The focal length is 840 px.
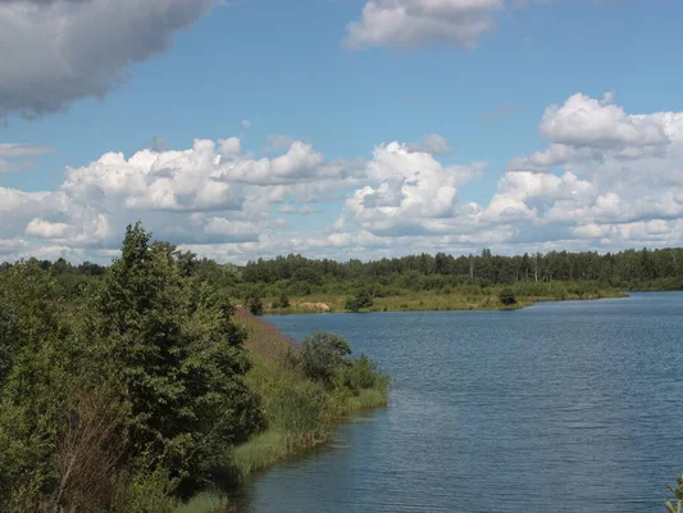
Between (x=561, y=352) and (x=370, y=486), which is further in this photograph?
(x=561, y=352)

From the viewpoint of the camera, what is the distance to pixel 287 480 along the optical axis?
29.0m

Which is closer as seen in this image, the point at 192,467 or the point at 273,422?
the point at 192,467

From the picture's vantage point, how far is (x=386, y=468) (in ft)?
101

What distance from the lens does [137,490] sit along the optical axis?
20786mm

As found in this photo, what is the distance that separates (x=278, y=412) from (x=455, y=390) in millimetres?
18421

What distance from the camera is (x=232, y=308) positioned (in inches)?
1327

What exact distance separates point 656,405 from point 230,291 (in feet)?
75.2

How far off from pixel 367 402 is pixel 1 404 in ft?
97.3

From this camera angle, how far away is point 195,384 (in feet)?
79.6

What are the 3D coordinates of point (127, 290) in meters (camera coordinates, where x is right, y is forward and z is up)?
(-5.89, 23.16, -0.94)

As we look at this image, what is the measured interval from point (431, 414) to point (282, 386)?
8.67m

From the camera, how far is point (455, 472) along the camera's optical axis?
3021 centimetres

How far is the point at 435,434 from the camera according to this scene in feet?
122

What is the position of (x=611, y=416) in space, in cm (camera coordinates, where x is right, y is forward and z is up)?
(1316, 4061, -777)

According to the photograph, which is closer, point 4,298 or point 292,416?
point 4,298

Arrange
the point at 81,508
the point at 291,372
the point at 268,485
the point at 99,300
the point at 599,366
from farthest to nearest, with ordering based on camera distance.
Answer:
the point at 599,366, the point at 291,372, the point at 268,485, the point at 99,300, the point at 81,508

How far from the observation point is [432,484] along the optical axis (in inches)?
1129

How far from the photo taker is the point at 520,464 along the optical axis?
102 feet

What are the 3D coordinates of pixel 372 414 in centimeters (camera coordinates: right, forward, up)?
(156, 4251, -804)

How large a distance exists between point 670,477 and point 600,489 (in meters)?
2.99

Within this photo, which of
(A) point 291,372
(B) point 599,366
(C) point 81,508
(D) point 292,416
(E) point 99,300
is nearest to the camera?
(C) point 81,508

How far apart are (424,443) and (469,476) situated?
222 inches
